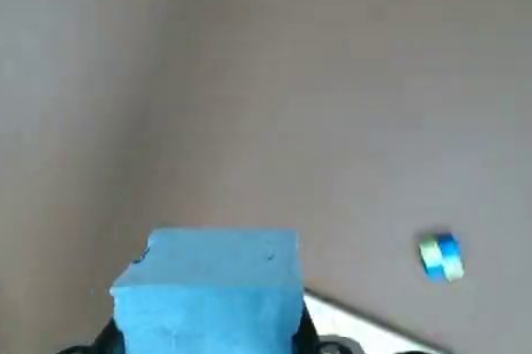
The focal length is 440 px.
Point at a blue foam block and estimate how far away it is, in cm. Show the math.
Pixel: (209, 306)
Opposite edges: (118, 326), (297, 326)
Size in pixels = 297 - 118 = 179 px
Real size ≈ 5.0 cm
Distance from the camera = focal length * real size / size in pixels = 440 * 5.0 / 179 = 12.3 cm
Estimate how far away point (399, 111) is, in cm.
49.1
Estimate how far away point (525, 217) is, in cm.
50.6
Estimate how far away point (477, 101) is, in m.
0.48
